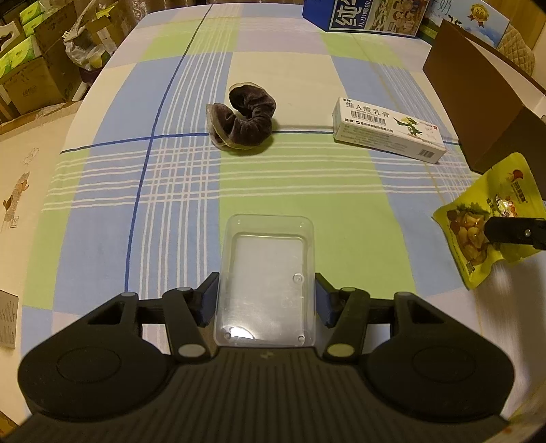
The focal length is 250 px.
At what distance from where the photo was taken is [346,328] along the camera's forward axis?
71 millimetres

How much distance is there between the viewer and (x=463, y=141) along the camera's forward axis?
0.838 ft

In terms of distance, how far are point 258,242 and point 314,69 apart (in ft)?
0.873

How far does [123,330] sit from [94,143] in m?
0.246

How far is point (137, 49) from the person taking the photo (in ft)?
1.047

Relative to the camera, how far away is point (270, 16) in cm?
39.3

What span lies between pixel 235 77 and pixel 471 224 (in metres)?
0.299

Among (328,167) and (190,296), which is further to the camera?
(328,167)

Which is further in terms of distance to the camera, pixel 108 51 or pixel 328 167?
pixel 108 51

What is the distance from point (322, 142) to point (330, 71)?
0.147 meters

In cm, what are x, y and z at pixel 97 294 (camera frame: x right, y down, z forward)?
(-13.0, 6.0, 15.7)

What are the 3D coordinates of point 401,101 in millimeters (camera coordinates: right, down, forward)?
(182, -156, 286)

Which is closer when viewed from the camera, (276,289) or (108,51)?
(276,289)

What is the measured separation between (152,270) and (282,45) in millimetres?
361

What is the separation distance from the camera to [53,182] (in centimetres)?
20.0

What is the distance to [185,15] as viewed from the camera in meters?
0.392

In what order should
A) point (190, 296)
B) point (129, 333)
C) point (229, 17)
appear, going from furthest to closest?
1. point (229, 17)
2. point (190, 296)
3. point (129, 333)

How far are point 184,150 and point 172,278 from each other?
0.120 meters

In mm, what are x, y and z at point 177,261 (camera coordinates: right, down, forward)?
(-66, 33, 176)

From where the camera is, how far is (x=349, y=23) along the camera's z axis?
1.186ft

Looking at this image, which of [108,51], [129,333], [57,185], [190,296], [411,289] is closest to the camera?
[129,333]

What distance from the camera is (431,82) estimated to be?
0.325 meters

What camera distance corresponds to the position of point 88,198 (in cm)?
19.5
